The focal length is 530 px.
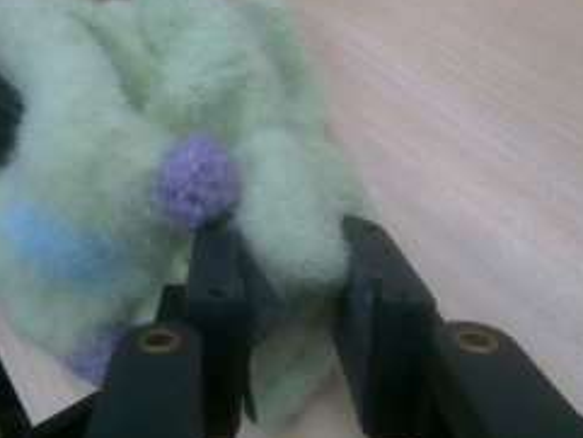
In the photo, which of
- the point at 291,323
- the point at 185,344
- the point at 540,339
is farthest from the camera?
the point at 540,339

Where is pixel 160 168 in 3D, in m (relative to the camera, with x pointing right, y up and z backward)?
(-0.022, 0.008, -0.086)

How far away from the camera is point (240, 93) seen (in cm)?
9.4

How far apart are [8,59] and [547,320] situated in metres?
0.124

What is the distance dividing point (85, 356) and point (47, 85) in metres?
0.051

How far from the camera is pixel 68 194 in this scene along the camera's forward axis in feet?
0.274

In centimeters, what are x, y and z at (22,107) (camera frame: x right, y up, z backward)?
(-5.2, 2.2, -9.7)

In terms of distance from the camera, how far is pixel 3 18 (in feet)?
0.313

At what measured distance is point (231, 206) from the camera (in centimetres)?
8.9

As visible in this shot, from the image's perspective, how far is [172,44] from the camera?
9.6cm

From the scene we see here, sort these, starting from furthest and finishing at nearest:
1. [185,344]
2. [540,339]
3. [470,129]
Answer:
1. [470,129]
2. [540,339]
3. [185,344]

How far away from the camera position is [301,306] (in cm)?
8.7

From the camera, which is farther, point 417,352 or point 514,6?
point 514,6

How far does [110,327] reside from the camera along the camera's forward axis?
0.097 meters

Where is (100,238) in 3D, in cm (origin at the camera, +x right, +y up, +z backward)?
(-3.3, -0.3, -8.7)

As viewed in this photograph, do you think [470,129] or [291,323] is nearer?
[291,323]

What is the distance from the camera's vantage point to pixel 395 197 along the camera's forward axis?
140 mm

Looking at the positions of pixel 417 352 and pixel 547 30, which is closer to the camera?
pixel 417 352

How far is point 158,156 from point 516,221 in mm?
87

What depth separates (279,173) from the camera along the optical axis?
90mm

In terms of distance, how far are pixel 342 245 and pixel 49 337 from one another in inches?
2.24

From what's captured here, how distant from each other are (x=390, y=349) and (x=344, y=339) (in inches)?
0.54

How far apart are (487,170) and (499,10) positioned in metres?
0.050
